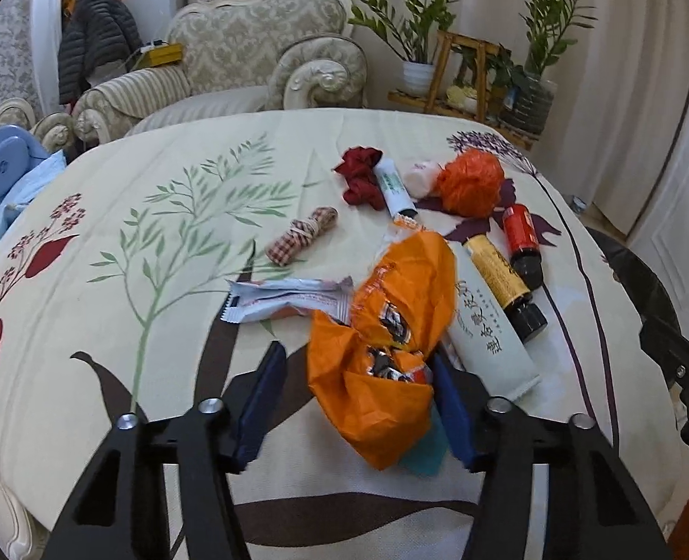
The distance separating the small white tube at pixel (395, 187) and the crumpled orange snack wrapper at pixel (384, 339) is roughly 0.154 m.
The z-distance from the camera to the silver wrapper at pixel (283, 299) is 0.153 m.
As the crow flies, the checked ribbon roll at pixel (303, 233) to the floral tablecloth at pixel (112, 348) is 0.143 m.
